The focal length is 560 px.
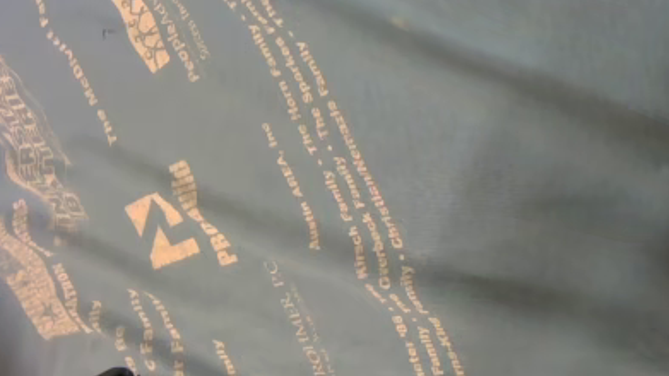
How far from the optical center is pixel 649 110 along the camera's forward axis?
0.146 metres

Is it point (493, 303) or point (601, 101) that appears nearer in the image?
point (601, 101)

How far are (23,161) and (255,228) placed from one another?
18.3 centimetres

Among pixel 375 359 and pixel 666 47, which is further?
pixel 375 359

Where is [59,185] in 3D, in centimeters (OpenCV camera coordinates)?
(-15.5, -0.1, 33.6)

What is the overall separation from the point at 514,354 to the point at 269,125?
0.129m

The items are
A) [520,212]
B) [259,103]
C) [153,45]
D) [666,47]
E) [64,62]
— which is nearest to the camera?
[666,47]

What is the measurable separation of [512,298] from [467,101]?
2.73 inches

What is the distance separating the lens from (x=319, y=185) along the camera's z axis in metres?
0.223

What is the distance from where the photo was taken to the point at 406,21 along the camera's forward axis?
182 mm

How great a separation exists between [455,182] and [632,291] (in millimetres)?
66

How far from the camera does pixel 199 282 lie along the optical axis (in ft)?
0.940

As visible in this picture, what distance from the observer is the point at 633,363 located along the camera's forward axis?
166 millimetres

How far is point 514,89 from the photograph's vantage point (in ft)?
0.548

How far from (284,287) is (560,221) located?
128mm

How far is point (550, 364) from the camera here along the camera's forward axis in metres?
0.184

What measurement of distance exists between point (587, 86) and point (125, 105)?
21.4cm

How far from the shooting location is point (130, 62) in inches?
10.61

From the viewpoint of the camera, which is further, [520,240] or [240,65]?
[240,65]

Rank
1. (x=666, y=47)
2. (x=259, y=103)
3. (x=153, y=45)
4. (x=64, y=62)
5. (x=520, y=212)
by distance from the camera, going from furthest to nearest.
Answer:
(x=64, y=62) → (x=153, y=45) → (x=259, y=103) → (x=520, y=212) → (x=666, y=47)

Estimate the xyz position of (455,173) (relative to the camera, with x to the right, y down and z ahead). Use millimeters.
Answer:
(42, -5, 186)

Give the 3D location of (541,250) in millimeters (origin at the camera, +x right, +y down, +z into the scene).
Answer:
(68, 20, 175)

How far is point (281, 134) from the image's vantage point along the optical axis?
22.7 centimetres
